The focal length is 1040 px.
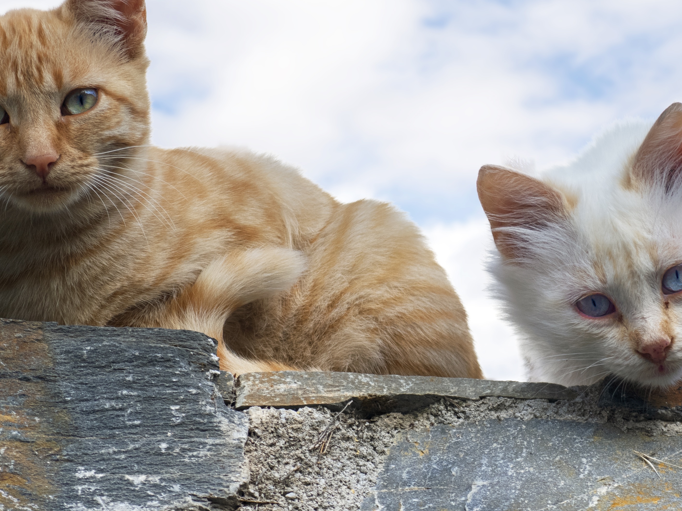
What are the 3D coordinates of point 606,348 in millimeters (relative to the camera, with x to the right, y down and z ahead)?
(591, 207, 2269)

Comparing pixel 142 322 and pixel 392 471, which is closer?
pixel 392 471

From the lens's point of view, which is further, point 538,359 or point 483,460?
point 538,359

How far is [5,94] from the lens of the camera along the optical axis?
271cm

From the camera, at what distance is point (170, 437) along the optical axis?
205 centimetres

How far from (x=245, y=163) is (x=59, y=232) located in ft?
2.21

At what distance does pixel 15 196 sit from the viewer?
8.77ft

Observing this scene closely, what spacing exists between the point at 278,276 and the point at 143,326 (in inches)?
14.2

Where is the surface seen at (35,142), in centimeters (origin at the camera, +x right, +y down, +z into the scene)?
(-74, -28, 262)

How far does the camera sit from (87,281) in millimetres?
2778

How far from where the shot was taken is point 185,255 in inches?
110

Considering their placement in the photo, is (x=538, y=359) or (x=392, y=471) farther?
(x=538, y=359)

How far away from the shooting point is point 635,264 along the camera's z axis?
7.59ft

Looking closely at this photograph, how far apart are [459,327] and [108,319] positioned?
36.2 inches

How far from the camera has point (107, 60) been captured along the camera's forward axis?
2.86 m

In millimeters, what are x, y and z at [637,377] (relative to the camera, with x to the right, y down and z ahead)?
(642, 265, 2201)

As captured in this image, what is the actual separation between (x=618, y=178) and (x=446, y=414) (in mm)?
798

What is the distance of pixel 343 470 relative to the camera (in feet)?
6.82

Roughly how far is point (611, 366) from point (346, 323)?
2.63 feet

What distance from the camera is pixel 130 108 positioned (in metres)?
2.82

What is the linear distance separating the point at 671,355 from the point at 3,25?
1934 millimetres
